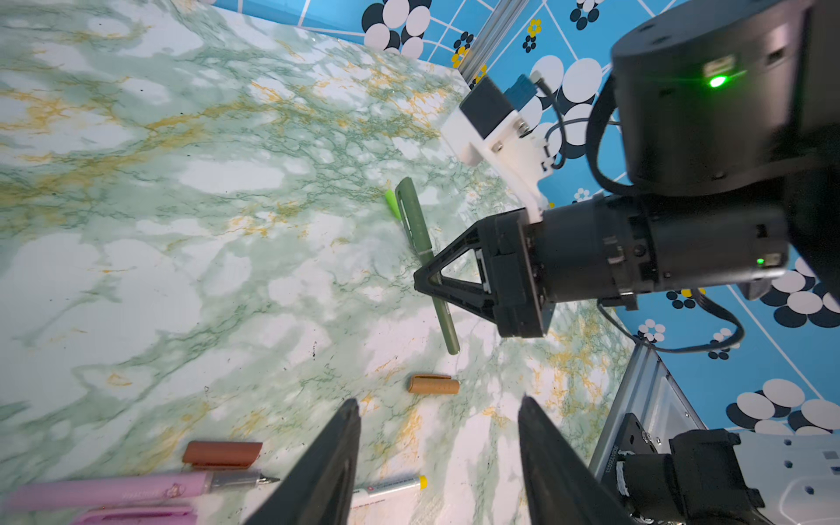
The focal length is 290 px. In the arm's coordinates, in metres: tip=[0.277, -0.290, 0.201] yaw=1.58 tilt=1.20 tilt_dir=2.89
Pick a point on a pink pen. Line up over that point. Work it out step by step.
Pink pen: at (112, 491)
Spot straight below the gripper: (296, 454)
Error right in the image ≈ -0.091 m
Error up in the image ≈ -0.017 m
Image right, in the arm's axes = (cos(yaw), sin(yaw)) = (cos(1.58), sin(1.58)) = (-0.009, 1.000)
Image up, in the arm's axes = (-sin(yaw), cos(yaw)) = (-1.000, -0.009)
Move = error right * image right + error up * image up = -0.091 * (-0.009, 1.000) + (-0.017) * (-1.000, -0.009) = (0.018, -0.091) m
Goal = tip + move = (0.277, -0.290) + (0.018, -0.091) = (0.295, -0.381) m
Length of the move = sqrt(0.018^2 + (-0.091)^2) = 0.093 m
Lined up to begin with (within 0.02 m)? 0.093 >= 0.02, so no
